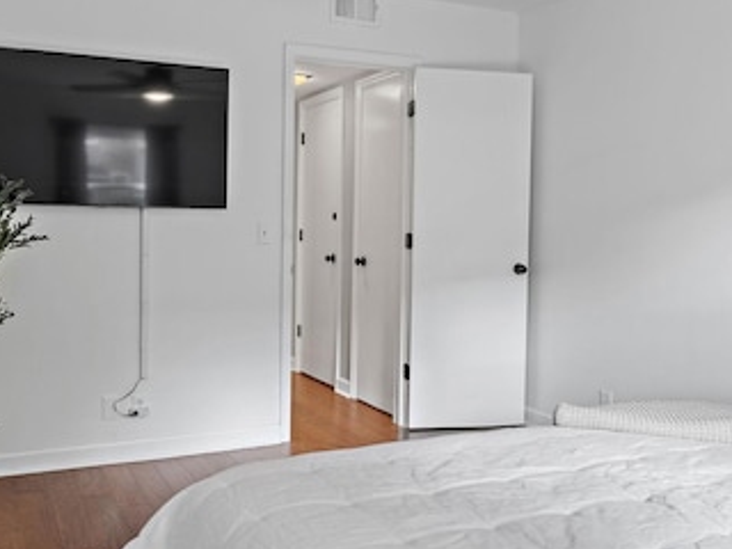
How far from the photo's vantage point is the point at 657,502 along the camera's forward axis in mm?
1598

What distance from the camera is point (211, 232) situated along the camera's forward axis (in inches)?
148

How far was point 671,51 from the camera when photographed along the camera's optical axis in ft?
12.1

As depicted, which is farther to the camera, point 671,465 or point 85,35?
point 85,35

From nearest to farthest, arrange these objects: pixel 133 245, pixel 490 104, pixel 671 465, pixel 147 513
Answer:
pixel 671 465 → pixel 147 513 → pixel 133 245 → pixel 490 104

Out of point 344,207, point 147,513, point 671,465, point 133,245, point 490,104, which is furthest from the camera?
point 344,207

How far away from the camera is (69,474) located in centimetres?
333

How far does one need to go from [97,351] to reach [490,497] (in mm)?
2468

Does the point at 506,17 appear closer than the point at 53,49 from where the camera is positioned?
No

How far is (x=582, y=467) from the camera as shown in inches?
71.8

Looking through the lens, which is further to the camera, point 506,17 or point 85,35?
point 506,17

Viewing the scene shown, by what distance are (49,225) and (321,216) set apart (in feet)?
8.39

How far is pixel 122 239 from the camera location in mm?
3509

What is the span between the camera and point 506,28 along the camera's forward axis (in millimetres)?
4616

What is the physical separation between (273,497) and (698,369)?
2.71 meters

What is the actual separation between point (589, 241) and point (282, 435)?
1.98 meters

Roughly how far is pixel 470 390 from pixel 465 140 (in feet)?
4.78

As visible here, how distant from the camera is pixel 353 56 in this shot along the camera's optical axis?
4.10 metres

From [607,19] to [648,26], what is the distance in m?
0.28

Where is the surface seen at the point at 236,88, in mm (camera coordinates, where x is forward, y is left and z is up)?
(3762, 689, 981)

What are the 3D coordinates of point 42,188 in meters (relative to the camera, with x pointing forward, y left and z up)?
(3.27, 1.52, 0.40)

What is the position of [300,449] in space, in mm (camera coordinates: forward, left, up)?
(3942, 365, -931)

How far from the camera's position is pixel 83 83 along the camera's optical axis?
334 centimetres
